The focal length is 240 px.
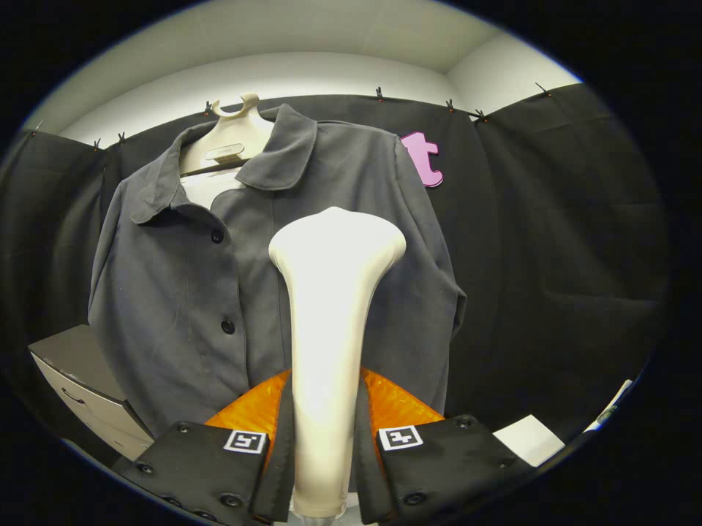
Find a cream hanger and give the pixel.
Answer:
(229, 139)

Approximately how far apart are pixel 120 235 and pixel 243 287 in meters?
0.197

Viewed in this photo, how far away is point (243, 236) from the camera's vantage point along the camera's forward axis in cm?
20.5

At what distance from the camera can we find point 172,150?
19.6 cm

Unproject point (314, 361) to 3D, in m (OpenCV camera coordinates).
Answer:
(-0.017, 0.055, 0.107)

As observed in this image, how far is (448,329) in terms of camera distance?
19.8 cm

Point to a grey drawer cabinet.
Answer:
(82, 380)

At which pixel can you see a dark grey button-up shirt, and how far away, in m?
(192, 292), 0.198 m

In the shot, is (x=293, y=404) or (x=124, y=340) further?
(x=124, y=340)

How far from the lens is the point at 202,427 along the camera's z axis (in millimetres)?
53

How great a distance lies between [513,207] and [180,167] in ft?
3.679

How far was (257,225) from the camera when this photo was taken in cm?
21.0

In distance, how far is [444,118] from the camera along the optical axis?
36.10 inches

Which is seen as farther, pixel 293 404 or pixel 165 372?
pixel 165 372

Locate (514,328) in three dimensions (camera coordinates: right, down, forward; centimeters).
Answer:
(72.6, 31.0, 83.1)

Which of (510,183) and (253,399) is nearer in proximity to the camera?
(253,399)

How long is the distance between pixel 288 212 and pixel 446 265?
0.156 meters

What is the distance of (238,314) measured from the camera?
0.195 m

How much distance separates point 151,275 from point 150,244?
40mm

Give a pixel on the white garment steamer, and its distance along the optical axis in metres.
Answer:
(331,307), 0.119 metres

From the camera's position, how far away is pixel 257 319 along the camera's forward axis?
0.203 metres
